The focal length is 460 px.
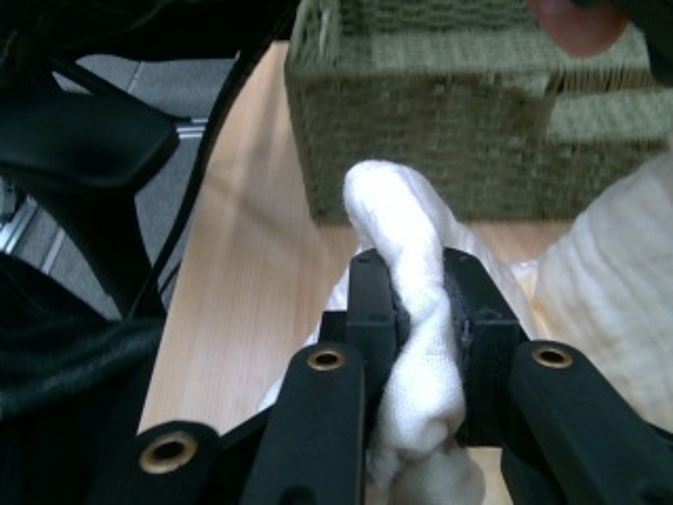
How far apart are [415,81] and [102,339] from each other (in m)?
0.31

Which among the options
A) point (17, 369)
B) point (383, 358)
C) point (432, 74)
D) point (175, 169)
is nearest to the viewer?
point (383, 358)

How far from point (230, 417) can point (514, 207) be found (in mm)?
220

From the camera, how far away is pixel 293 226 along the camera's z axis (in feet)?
1.08

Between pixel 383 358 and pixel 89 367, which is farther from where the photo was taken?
pixel 89 367

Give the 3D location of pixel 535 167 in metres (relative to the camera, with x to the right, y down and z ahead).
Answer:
(0.124, -0.053, 0.275)

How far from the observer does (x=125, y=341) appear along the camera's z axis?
14.44 inches

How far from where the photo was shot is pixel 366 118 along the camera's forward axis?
0.26 meters

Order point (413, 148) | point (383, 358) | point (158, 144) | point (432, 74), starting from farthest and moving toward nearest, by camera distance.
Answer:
point (158, 144) > point (413, 148) > point (432, 74) > point (383, 358)

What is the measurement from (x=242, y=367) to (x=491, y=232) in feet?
0.61

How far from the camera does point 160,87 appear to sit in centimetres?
161.6

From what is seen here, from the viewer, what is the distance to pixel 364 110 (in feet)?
0.84

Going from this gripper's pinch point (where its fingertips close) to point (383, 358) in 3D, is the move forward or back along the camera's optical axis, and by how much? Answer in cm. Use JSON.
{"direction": "back", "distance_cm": 3.4}

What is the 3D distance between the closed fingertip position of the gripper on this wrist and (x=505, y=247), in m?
0.22

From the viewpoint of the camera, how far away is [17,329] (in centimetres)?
36.8

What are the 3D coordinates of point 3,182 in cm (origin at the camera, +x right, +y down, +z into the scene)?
(-91.1, -19.3, 131.5)

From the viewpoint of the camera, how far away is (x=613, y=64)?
22.5cm

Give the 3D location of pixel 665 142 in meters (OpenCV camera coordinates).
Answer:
(0.197, -0.066, 0.258)

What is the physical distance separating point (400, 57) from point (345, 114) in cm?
22.7

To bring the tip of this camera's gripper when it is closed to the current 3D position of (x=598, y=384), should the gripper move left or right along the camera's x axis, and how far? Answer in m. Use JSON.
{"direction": "right", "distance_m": 0.019}

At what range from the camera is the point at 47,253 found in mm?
1241

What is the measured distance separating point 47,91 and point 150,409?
12.10 inches

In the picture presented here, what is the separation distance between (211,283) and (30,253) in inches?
46.47

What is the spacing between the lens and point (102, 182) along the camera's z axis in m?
0.34

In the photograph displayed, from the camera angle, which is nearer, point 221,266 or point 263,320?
point 263,320

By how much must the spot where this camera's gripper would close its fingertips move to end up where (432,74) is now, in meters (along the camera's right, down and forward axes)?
(0.033, -0.102, 0.126)

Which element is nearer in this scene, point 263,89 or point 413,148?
point 413,148
